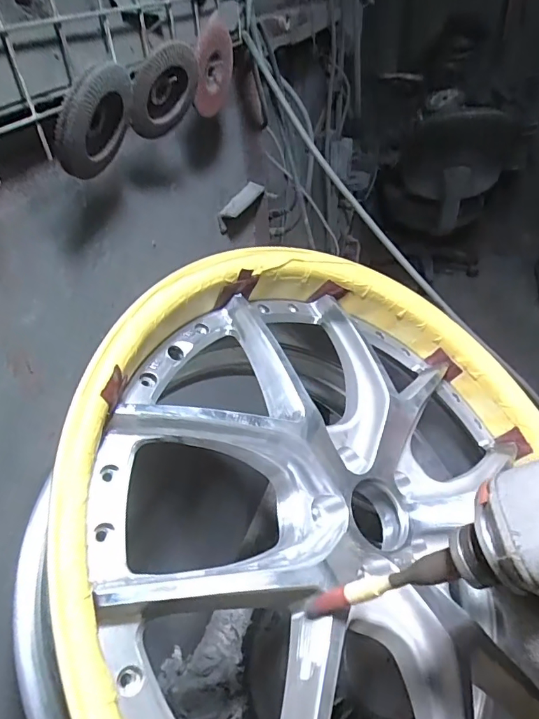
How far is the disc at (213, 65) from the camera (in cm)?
55.5
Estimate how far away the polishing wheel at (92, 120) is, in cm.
40.3
